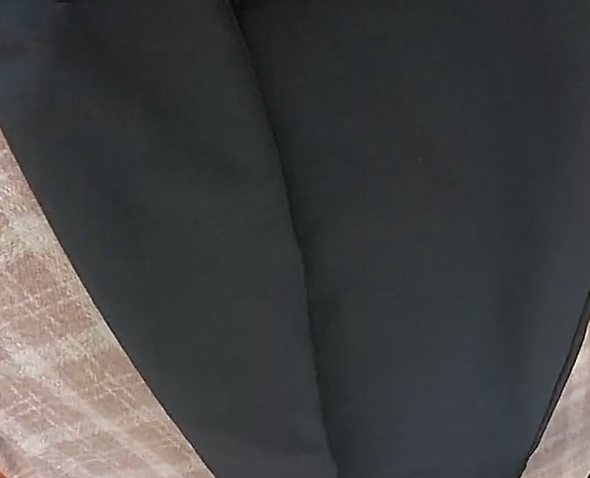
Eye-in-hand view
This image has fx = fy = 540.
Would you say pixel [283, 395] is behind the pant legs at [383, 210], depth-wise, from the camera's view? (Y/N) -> Y
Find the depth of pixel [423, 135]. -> Approx. 15.4cm
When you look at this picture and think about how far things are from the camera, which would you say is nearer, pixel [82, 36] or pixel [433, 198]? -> Pixel [82, 36]
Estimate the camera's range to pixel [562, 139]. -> Approx. 16.1cm
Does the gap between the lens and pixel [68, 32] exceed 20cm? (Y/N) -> N
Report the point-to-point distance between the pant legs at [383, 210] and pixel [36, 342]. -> Approx. 13.8cm
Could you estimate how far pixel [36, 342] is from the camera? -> Approx. 19.1cm
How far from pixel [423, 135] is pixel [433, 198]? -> Approx. 2.3cm
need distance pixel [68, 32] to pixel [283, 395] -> Approx. 15.3cm
